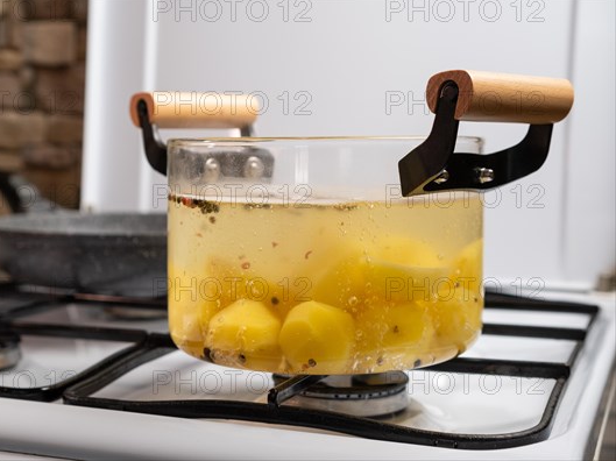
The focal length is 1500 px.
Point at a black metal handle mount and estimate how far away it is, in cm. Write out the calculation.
Position in the image: (462, 165)
Edges: (398, 162), (547, 150)
Size in the image = sqrt((547 - 398)^2 + (162 - 150)^2) = 149 px
Physical size ≈ 9.4 cm
Distance from the camera = focal length * physical size / size in the image = 1500 * 9.4 / 149 = 94.6 cm
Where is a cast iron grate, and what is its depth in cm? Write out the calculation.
Position in the image: (366, 424)
Edges: (68, 401), (571, 368)
Size in the image = sqrt((571 - 68)^2 + (401 - 368)^2) = 504 px
Physical size ≈ 32.4 cm
Distance from the camera = focal length * physical size / size in the image = 1500 * 32.4 / 504 = 96.4 cm
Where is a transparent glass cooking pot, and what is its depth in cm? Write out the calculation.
Position in the image: (317, 247)
Edges: (170, 212), (481, 285)
Size in the image = sqrt((481 - 170)^2 + (285 - 212)^2) = 319 px
Physical size ≈ 20.4 cm
Distance from the camera = focal length * physical size / size in the image = 1500 * 20.4 / 319 = 95.9 cm
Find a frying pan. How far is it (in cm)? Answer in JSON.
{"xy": [71, 241], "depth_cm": 125.8}
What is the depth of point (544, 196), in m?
1.458
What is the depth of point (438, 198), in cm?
97.1
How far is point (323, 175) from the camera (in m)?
0.952
